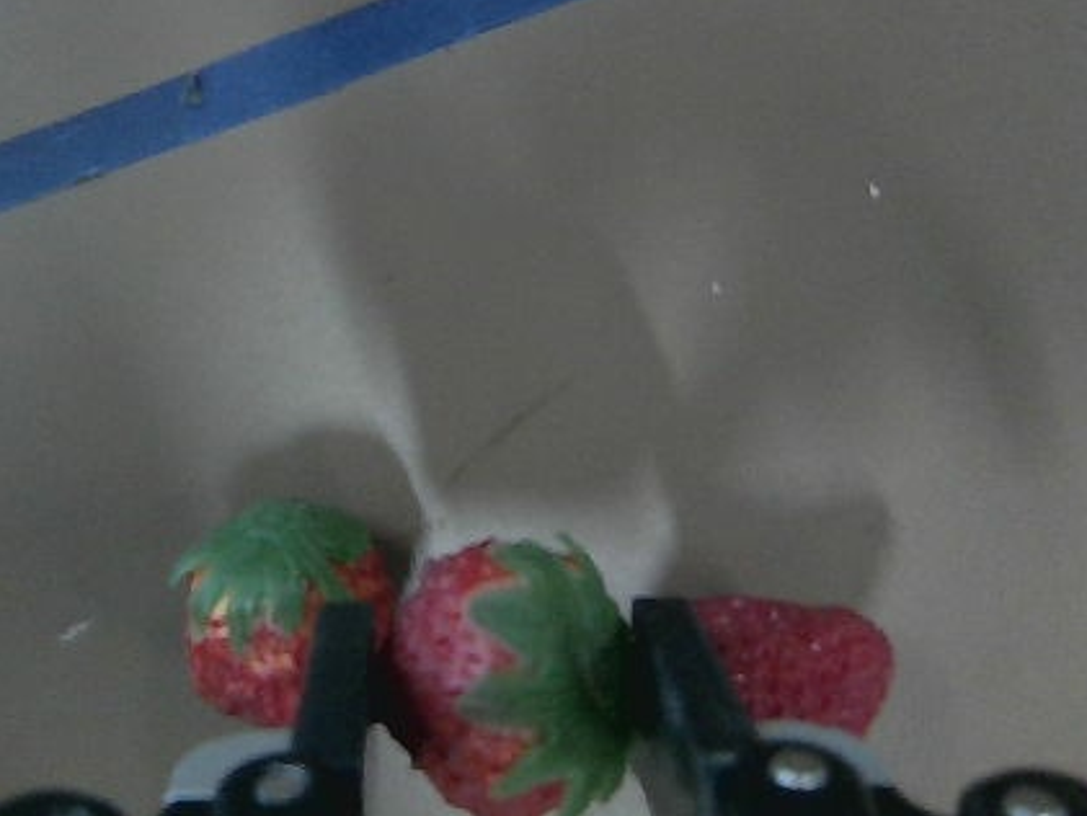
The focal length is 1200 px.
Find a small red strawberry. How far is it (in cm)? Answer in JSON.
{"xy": [267, 569], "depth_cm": 16.3}
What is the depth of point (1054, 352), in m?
0.167
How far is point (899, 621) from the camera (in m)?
0.176
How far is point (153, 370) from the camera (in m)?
0.186
